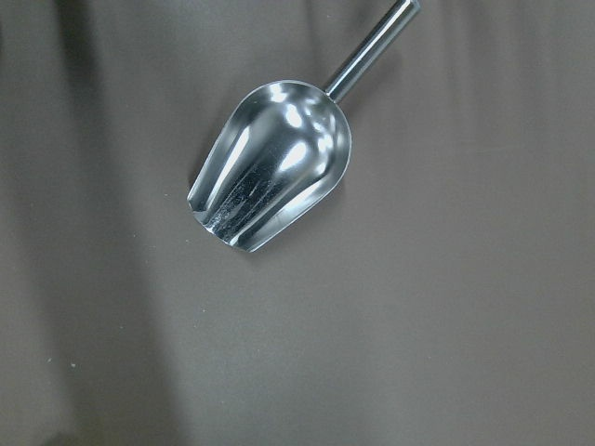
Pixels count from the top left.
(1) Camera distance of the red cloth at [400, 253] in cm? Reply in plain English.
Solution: I can't find the red cloth in this picture.
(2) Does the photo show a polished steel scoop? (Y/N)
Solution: Y.
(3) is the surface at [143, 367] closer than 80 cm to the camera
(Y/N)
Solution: Y.
